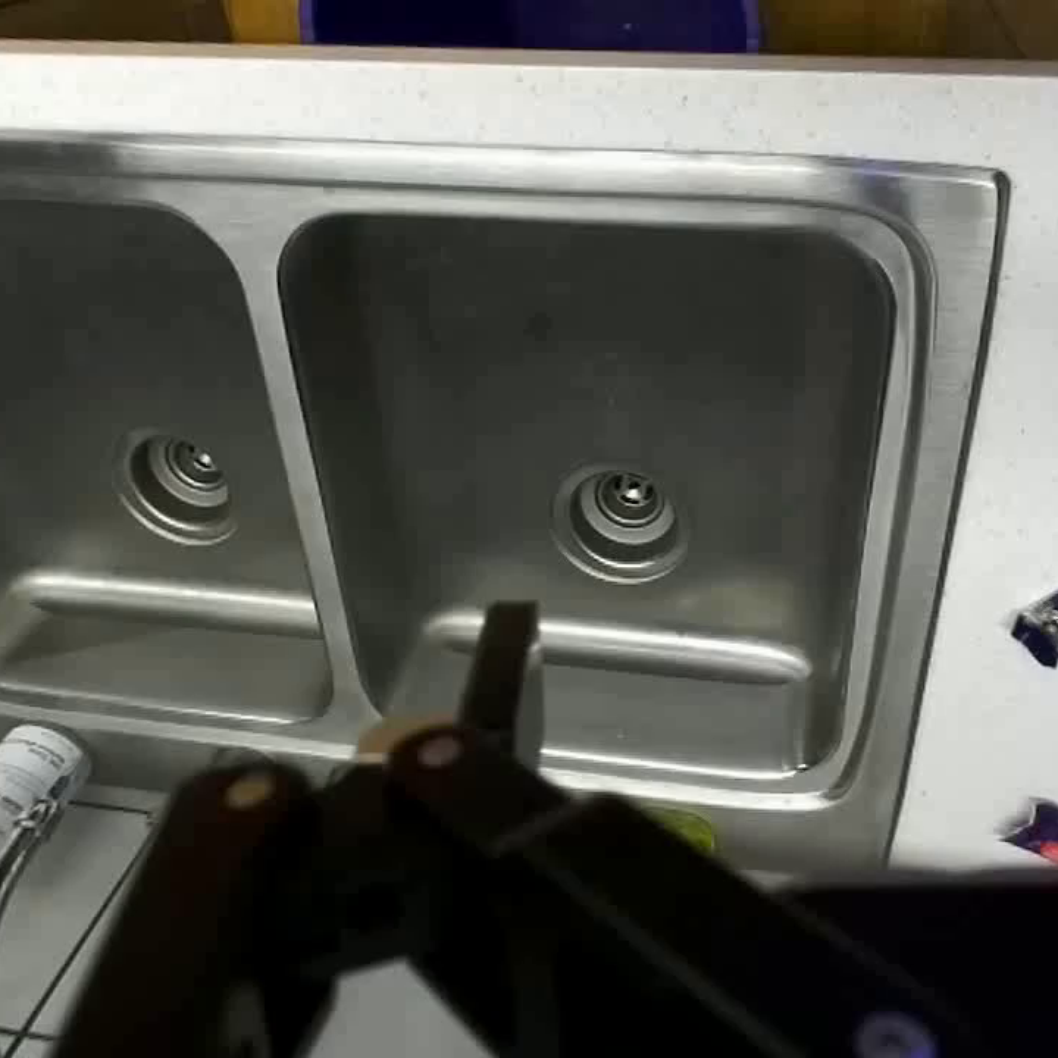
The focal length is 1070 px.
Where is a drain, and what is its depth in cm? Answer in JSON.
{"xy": [620, 531], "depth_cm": 86.6}
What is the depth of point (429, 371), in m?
0.790
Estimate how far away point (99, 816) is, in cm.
92.3
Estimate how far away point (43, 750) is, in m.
0.868
